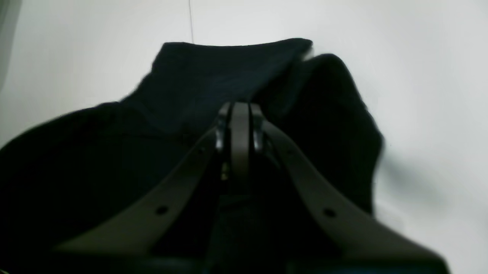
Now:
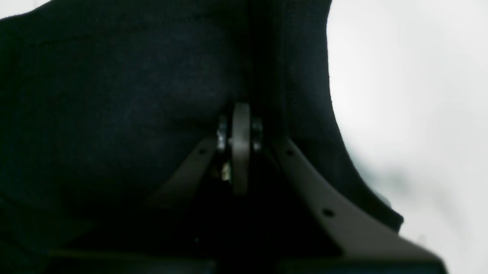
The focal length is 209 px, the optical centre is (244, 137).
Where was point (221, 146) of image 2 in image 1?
on the gripper
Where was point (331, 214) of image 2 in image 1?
on the gripper
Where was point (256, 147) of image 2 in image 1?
on the gripper
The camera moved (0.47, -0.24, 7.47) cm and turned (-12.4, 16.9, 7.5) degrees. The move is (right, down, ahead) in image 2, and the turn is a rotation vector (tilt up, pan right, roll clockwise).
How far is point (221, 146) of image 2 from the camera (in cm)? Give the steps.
Match in image 1: it moves with the camera, so can't triangulate
Depth by eye: about 9.3 cm
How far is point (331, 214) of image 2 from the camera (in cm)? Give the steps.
Match in image 1: it moves with the camera, so can't triangulate
Depth by eye: about 5.8 cm
